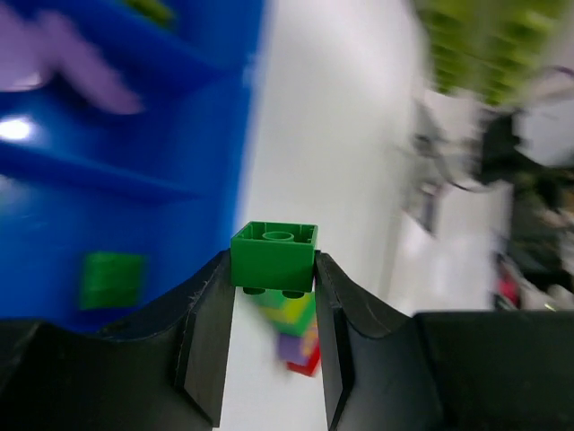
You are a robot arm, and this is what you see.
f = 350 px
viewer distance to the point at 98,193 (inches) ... 8.6
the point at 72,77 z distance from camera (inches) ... 7.3
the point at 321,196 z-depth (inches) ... 15.3
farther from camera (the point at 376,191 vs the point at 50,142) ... point at 376,191
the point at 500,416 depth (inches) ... 1.1
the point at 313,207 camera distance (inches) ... 14.9
